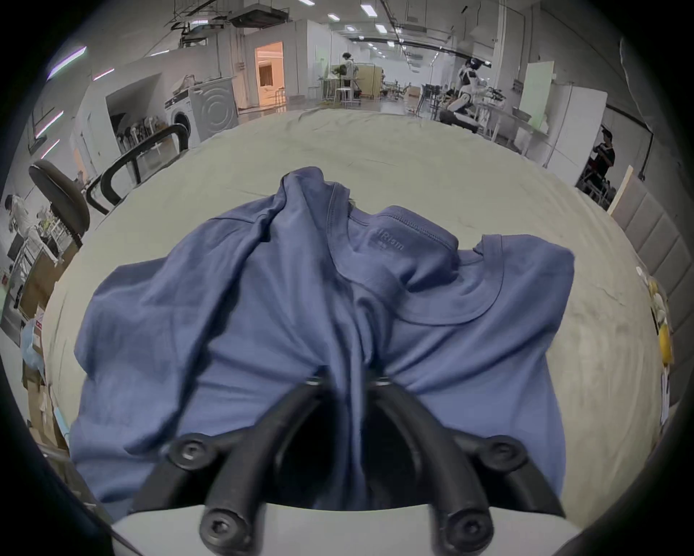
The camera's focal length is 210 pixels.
What's the depth of point (245, 285) in this frame?
A) 0.081 m
B) 0.129 m
B

Estimate how far from the lens point (217, 245) is.
A) 0.215 m
B) 0.147 m
C) 0.100 m
B

What's the camera depth reading for point (358, 302)?
A) 0.245 m
B) 0.052 m
C) 0.113 m
C

I want to know how far point (177, 370) is from the camera.
A) 0.093 m
B) 0.177 m
A

How far into the scene is point (353, 341), counting from the camera?
A) 0.103 m
B) 0.657 m
C) 0.355 m
D) 0.192 m
A

What's the depth of point (478, 138) in this frame?
A) 0.314 m
B) 0.183 m
C) 0.539 m
D) 0.923 m
C

From where this photo was taken, how far away is point (181, 304)?
A) 0.217 m
B) 0.063 m
C) 0.117 m
C

